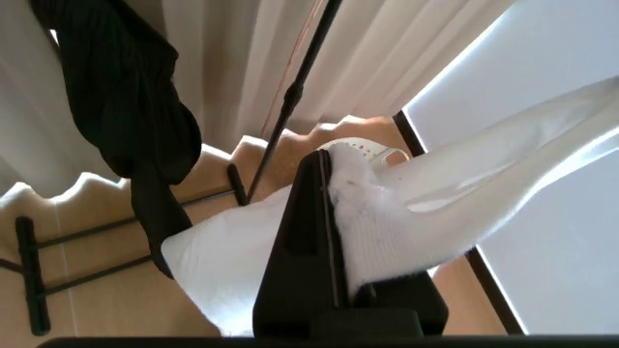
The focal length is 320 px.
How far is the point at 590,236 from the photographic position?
112.1 centimetres

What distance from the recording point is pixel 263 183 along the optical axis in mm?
1459

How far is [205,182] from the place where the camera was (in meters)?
1.380

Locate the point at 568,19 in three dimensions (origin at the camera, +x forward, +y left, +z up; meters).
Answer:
(1.043, -0.871, 0.511)

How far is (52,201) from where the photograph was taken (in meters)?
1.166

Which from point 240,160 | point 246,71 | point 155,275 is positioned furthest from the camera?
point 240,160

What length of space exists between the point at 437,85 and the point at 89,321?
1733 mm

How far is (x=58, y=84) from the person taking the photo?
0.749 meters

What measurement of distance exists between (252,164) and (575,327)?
1498 mm

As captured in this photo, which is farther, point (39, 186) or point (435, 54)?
point (435, 54)

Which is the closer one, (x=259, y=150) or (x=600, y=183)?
(x=600, y=183)

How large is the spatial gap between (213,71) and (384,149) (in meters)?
0.740

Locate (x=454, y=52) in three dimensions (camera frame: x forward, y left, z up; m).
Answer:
(1.361, -0.639, 0.523)

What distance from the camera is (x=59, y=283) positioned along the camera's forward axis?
1.075 meters

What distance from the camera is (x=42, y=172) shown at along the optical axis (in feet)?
3.256

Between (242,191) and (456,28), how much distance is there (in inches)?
42.52

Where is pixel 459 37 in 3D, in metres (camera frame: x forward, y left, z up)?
(1.267, -0.619, 0.550)

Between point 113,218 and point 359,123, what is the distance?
4.182ft

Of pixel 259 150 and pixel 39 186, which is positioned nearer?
pixel 39 186

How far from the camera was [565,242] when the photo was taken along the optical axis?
1.199m

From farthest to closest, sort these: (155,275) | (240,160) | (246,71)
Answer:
1. (240,160)
2. (155,275)
3. (246,71)

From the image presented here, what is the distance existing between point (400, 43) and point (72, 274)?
4.730 feet

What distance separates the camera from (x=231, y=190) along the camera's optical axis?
1.390 metres
